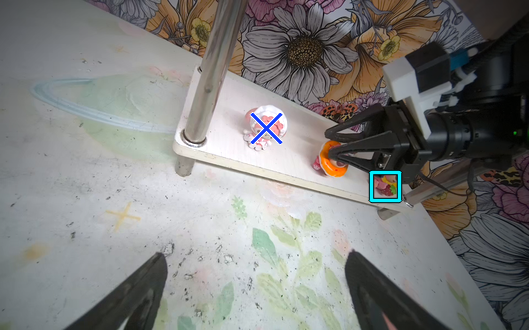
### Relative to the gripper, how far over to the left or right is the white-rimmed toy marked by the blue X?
Approximately 1.3 cm right.

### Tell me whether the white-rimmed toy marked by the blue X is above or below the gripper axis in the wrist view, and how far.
Moving 1.4 cm up aligns it.

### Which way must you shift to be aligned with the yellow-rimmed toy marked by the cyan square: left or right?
Confirmed: right.

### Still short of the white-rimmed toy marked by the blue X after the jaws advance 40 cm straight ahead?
No.

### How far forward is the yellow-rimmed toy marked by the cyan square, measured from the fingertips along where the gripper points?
Estimated 22.8 cm.

